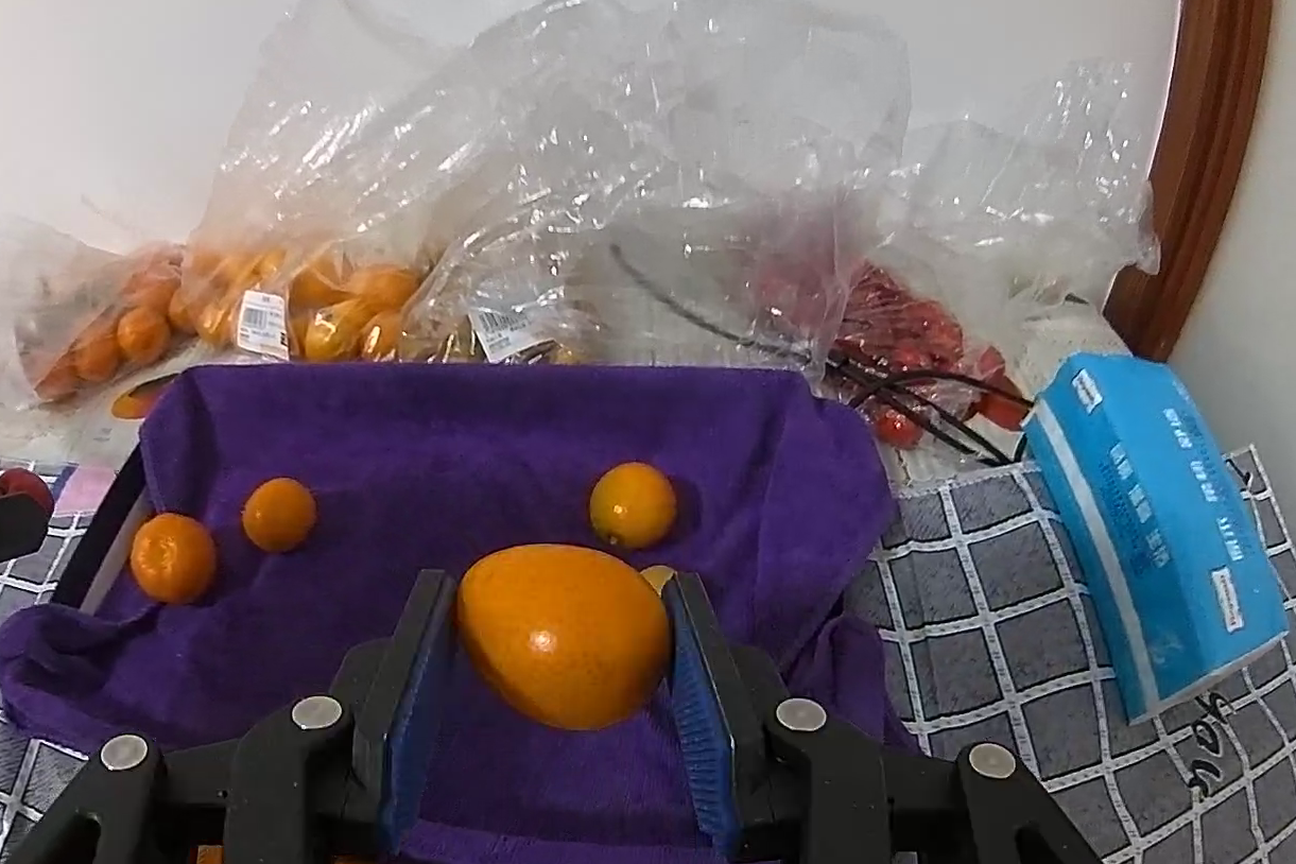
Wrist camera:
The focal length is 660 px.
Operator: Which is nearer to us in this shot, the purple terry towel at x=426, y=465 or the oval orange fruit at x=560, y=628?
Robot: oval orange fruit
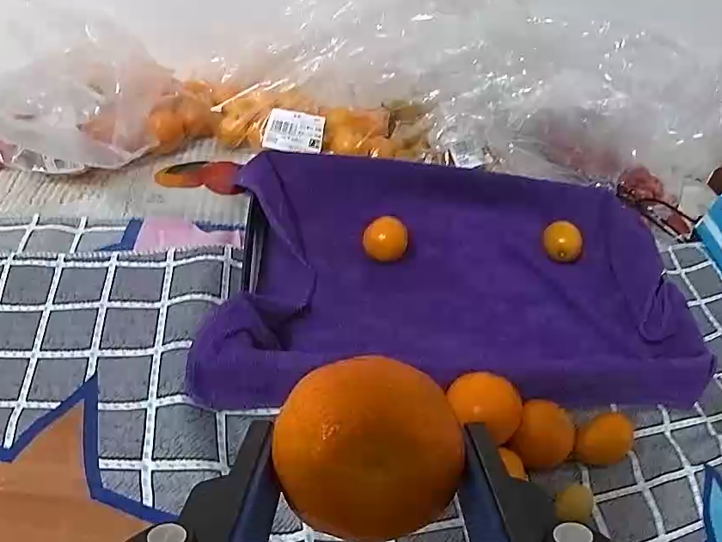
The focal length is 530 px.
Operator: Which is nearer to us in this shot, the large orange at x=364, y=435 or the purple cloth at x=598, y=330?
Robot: large orange
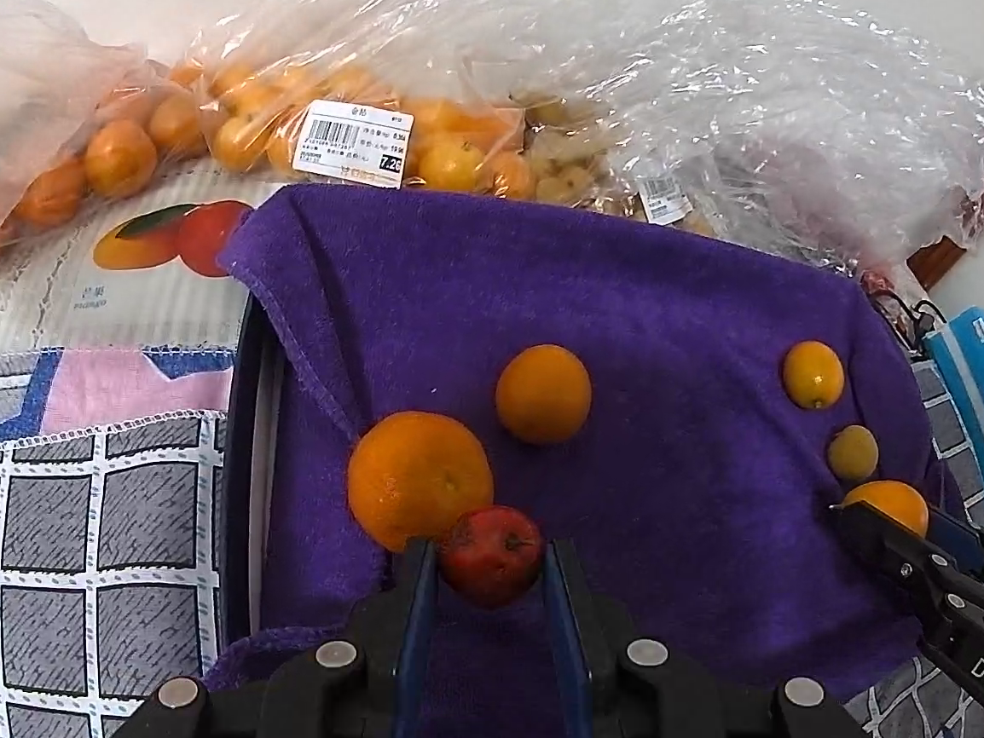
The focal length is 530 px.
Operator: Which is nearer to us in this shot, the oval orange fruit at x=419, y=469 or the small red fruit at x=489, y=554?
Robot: small red fruit
